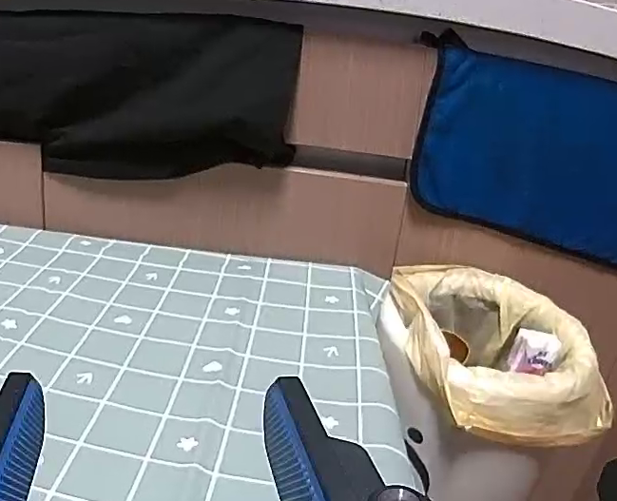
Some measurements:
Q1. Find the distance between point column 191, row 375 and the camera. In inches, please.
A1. 17.7 inches.

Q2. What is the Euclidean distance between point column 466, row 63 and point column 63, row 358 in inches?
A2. 19.5 inches.

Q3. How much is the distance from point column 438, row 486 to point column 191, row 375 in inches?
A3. 10.1 inches.

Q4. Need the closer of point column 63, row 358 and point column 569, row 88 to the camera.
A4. Point column 63, row 358.

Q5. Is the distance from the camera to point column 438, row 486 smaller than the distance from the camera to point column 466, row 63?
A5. Yes.

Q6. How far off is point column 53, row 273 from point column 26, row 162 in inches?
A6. 7.0 inches.

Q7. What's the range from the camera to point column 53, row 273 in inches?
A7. 22.4 inches.

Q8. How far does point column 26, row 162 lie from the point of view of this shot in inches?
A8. 25.7 inches.

